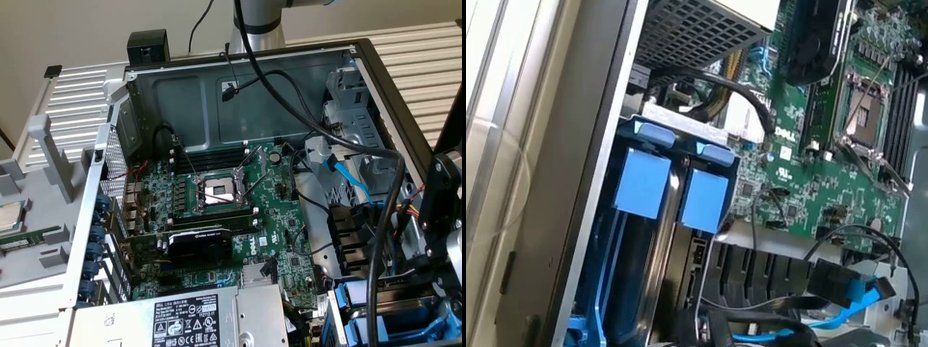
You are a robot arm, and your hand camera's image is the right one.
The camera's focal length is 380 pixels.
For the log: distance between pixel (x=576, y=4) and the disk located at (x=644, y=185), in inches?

Around 8.5 inches.

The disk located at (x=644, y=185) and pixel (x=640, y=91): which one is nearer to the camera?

That's the disk located at (x=644, y=185).

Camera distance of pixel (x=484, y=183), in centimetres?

It's 27.1 centimetres away.

